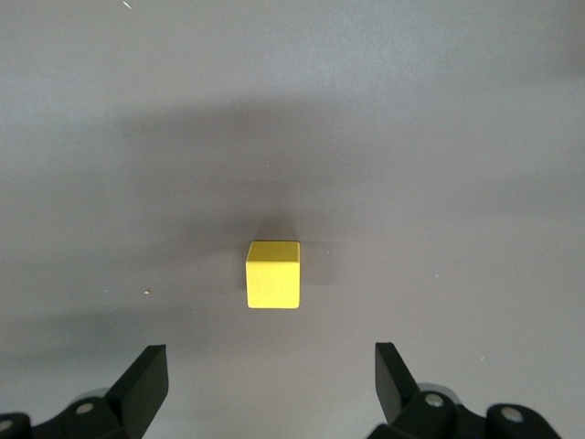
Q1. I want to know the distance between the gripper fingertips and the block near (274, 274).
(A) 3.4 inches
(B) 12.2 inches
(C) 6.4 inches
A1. C

